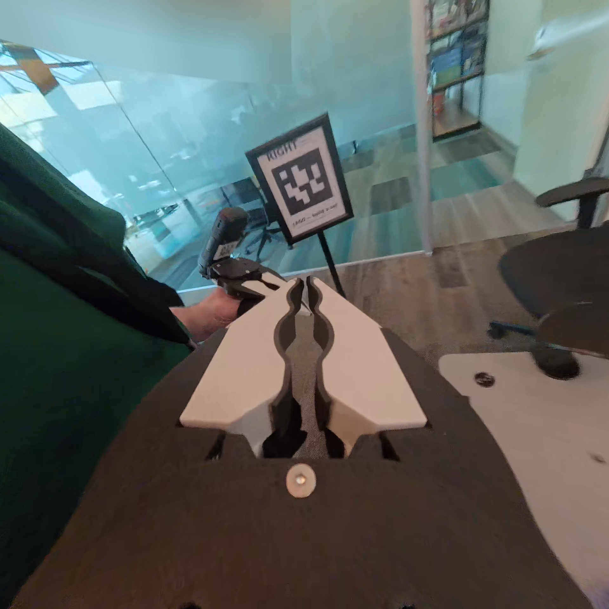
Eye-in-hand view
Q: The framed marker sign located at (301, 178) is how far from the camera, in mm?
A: 772 mm.
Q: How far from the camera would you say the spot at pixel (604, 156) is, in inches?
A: 55.9 in.
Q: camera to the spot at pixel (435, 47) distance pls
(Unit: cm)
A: 335.1 cm.
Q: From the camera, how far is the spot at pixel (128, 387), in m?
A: 0.230 m.
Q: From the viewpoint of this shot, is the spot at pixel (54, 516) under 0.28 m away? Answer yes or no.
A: Yes.
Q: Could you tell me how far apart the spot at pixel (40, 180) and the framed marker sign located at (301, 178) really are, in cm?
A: 65.4 cm.
